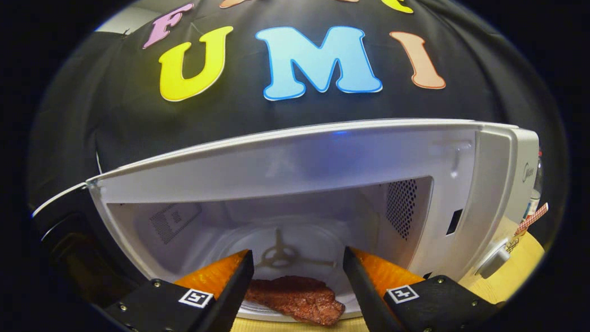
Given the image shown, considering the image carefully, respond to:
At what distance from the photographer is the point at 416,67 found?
40.9 centimetres

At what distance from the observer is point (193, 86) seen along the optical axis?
478mm

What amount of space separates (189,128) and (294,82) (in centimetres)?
34.8

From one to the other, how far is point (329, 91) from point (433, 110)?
0.333 m

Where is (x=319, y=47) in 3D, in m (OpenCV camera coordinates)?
(0.070, -0.399, 0.431)

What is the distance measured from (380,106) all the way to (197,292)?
55.7cm

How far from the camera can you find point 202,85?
477 millimetres

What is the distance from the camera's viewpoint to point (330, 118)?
479 millimetres

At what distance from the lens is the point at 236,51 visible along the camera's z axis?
449mm

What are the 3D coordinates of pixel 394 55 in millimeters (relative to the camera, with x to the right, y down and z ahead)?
(303, -403, 412)

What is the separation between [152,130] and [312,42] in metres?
0.608

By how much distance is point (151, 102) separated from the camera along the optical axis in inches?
18.61

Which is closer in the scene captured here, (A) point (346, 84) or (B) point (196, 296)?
(B) point (196, 296)

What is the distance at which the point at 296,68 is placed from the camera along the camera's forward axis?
453 millimetres

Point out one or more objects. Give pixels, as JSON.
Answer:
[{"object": "microwave", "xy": [292, 183]}, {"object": "glass turntable", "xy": [280, 250]}, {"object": "cooked steak", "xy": [296, 301]}]

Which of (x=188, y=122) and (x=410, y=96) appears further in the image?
(x=188, y=122)

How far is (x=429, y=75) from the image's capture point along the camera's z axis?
0.406 metres
